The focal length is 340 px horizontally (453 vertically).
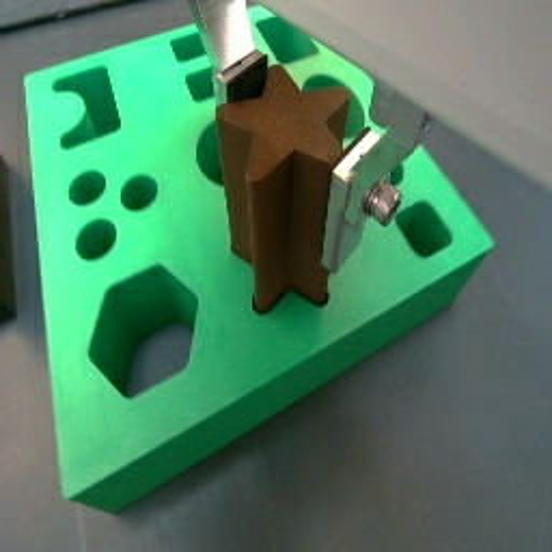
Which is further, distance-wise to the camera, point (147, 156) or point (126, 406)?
point (147, 156)

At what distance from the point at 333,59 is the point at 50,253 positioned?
212 mm

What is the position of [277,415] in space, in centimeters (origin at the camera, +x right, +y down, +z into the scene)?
(0.4, 6.0, 19.3)

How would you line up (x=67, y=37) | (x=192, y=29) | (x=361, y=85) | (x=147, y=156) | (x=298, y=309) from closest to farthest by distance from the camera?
1. (x=298, y=309)
2. (x=147, y=156)
3. (x=361, y=85)
4. (x=192, y=29)
5. (x=67, y=37)

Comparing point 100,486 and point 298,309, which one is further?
point 298,309

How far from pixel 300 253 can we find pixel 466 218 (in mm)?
109

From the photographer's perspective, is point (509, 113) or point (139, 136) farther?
point (139, 136)

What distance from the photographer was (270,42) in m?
0.289

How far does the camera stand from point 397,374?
0.670 feet

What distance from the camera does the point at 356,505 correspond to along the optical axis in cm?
17.5

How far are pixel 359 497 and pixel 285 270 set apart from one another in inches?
3.91

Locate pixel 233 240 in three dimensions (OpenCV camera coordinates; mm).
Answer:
(-18, -13, 171)

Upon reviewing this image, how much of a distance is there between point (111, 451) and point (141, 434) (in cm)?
1.3

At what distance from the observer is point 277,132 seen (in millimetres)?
127

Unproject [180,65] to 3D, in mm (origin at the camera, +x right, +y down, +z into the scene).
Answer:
(-66, -116, 246)

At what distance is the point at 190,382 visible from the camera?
0.150 meters

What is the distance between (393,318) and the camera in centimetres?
18.1

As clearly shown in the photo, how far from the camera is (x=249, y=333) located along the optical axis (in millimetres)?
160

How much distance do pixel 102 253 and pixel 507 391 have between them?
9.89 inches

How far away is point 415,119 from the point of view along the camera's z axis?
0.289ft

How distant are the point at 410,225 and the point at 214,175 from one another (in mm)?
137

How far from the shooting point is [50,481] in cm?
17.7

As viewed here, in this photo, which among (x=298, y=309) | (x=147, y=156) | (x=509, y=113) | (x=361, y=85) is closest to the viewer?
(x=509, y=113)
